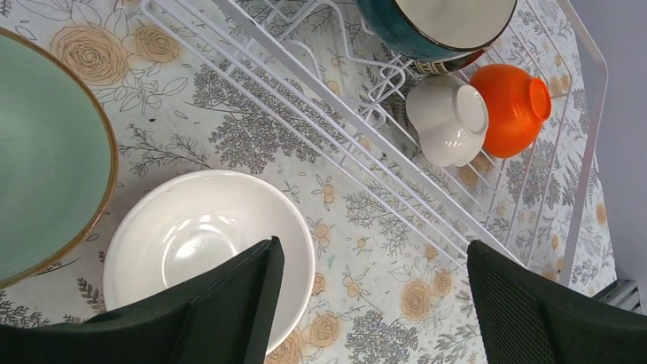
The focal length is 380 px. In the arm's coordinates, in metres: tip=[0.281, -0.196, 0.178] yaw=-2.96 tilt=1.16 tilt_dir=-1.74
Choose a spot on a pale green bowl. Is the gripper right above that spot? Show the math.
Pale green bowl: at (44, 156)
Going straight down, the gripper lands at: (232, 251)
Error right in the picture ≈ -0.110 m
Error up in the picture ≈ 0.047 m
Picture right, in the arm's axes = (cos(yaw), sin(yaw)) = (cos(-2.96), sin(-2.96)) = (-0.984, -0.181)
Picture up, in the arm's axes = (-sin(yaw), cos(yaw)) = (0.181, -0.984)
Move = error right × picture right + error up × picture up = -0.110 × (-0.984, -0.181) + 0.047 × (0.181, -0.984) = (0.117, -0.026) m
Target = tip + move = (0.281, -0.196) + (0.117, -0.026) = (0.398, -0.222) m
Distance to move = √(0.117² + (-0.026)²) = 0.120 m
Lined up (within 0.02 m)? 0.120 ≥ 0.02, so no
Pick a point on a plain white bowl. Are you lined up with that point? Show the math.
Plain white bowl: at (208, 245)
Going straight down, the gripper lands at: (232, 251)
Error right in the picture ≈ -0.018 m
Error up in the picture ≈ 0.003 m
Picture right, in the arm's axes = (cos(yaw), sin(yaw)) = (cos(-2.96), sin(-2.96)) = (-0.984, -0.181)
Picture up, in the arm's axes = (-sin(yaw), cos(yaw)) = (0.181, -0.984)
Move = error right × picture right + error up × picture up = -0.018 × (-0.984, -0.181) + 0.003 × (0.181, -0.984) = (0.018, 0.000) m
Target = tip + move = (0.281, -0.196) + (0.018, 0.000) = (0.299, -0.196) m
Distance to move = √(0.018² + 0.000²) = 0.018 m
Lined up (within 0.02 m)? 0.018 < 0.02, so yes
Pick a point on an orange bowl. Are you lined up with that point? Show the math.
Orange bowl: at (512, 107)
Going straight down, the gripper lands at: (232, 251)
Error right in the picture ≈ 0.261 m
Error up in the picture ≈ 0.153 m
Picture right, in the arm's axes = (cos(yaw), sin(yaw)) = (cos(-2.96), sin(-2.96)) = (-0.984, -0.181)
Picture up, in the arm's axes = (-sin(yaw), cos(yaw)) = (0.181, -0.984)
Move = error right × picture right + error up × picture up = 0.261 × (-0.984, -0.181) + 0.153 × (0.181, -0.984) = (-0.229, -0.198) m
Target = tip + move = (0.281, -0.196) + (-0.229, -0.198) = (0.052, -0.394) m
Distance to move = √((-0.229)² + (-0.198)²) = 0.303 m
Lined up (within 0.02 m)? 0.303 ≥ 0.02, so no
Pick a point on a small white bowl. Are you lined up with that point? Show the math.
Small white bowl: at (450, 119)
Going straight down, the gripper lands at: (232, 251)
Error right in the picture ≈ 0.167 m
Error up in the picture ≈ 0.120 m
Picture right, in the arm's axes = (cos(yaw), sin(yaw)) = (cos(-2.96), sin(-2.96)) = (-0.984, -0.181)
Picture up, in the arm's axes = (-sin(yaw), cos(yaw)) = (0.181, -0.984)
Move = error right × picture right + error up × picture up = 0.167 × (-0.984, -0.181) + 0.120 × (0.181, -0.984) = (-0.143, -0.148) m
Target = tip + move = (0.281, -0.196) + (-0.143, -0.148) = (0.138, -0.344) m
Distance to move = √((-0.143)² + (-0.148)²) = 0.206 m
Lined up (within 0.02 m)? 0.206 ≥ 0.02, so no
